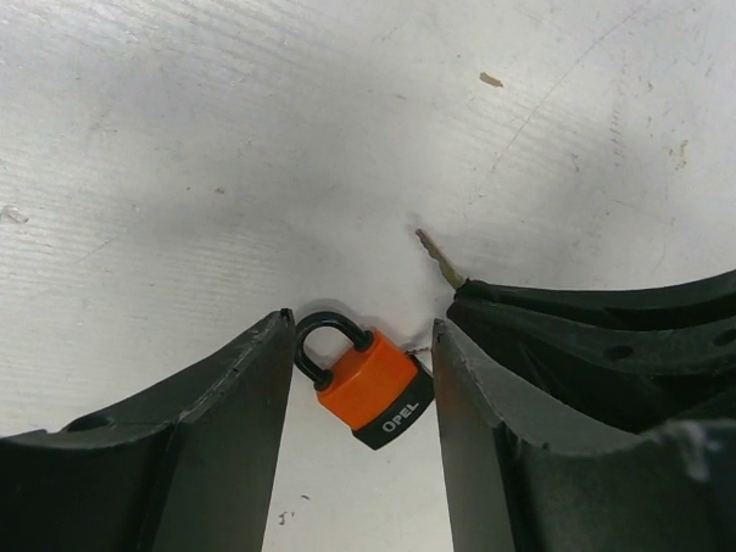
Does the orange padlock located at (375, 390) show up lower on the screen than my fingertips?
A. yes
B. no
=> A
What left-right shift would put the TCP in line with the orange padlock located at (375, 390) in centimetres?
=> right by 0.4 cm
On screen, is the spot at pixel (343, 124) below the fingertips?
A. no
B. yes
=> A
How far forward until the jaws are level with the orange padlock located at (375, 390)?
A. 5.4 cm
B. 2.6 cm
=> B
